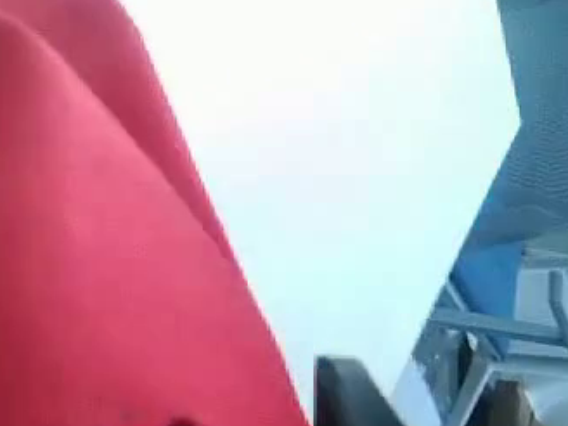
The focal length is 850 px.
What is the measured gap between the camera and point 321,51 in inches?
17.40

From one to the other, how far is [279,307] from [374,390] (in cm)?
29.4

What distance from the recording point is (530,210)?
1.064 meters

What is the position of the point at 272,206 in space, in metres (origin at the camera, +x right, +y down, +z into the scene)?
(-0.005, -0.003, 0.398)

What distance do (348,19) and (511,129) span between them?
0.304m

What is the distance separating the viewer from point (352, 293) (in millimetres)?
463

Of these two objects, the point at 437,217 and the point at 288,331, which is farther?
the point at 437,217

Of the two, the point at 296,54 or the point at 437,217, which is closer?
the point at 296,54

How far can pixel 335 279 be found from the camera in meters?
0.447

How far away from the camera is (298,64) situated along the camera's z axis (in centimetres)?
42.3

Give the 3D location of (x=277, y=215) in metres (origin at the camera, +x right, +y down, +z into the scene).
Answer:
(-0.003, 0.001, 0.401)

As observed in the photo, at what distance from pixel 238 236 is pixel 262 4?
0.361 feet

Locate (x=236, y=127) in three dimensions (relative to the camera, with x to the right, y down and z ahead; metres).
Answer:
(-0.021, -0.038, 0.374)

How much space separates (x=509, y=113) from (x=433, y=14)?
0.175 meters

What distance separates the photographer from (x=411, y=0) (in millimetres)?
547

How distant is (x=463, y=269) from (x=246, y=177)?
3.096ft

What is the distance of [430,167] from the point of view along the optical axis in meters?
0.567

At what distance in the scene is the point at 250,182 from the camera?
1.252ft

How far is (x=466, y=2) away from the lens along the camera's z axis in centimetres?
63.7

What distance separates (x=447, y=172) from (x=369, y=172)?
0.126 meters
